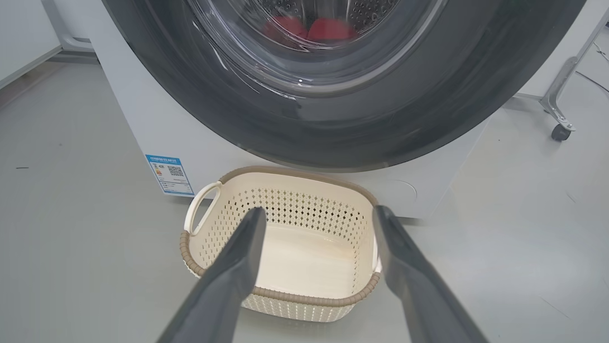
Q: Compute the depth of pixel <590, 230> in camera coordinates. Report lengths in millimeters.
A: 619 mm
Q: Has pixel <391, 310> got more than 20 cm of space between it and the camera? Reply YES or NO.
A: YES
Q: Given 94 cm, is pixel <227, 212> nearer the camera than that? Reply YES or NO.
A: YES
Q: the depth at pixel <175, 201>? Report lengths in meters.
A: 0.620 m
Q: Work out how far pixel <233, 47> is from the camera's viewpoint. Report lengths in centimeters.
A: 37.5 cm
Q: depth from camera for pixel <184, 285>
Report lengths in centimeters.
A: 48.3 cm
